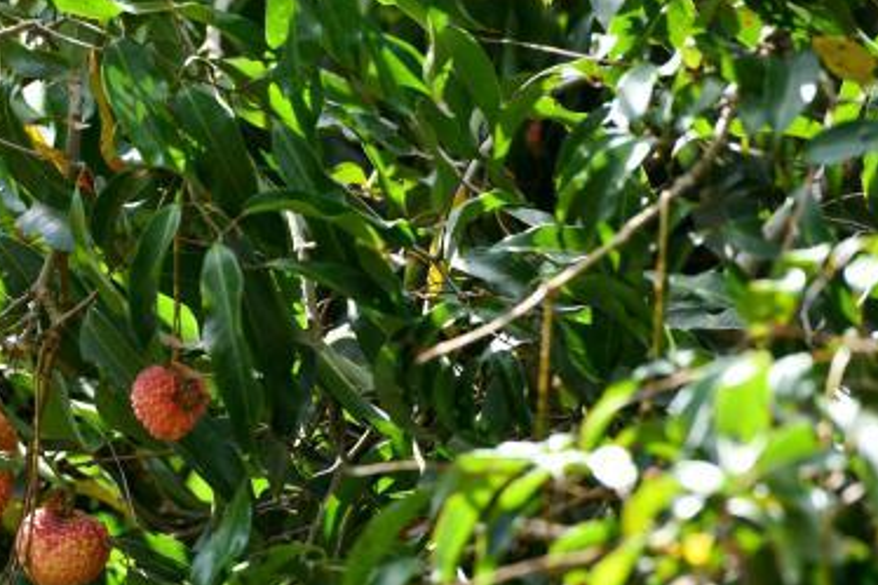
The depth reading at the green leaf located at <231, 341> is 120.7 centimeters.
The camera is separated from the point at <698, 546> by 97.2 centimeters.
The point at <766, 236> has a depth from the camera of 118.1 centimeters.
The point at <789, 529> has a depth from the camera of 95.7 centimeters.
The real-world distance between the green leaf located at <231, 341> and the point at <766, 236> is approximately 19.0 centimeters.
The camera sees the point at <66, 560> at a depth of 127.9 centimeters.
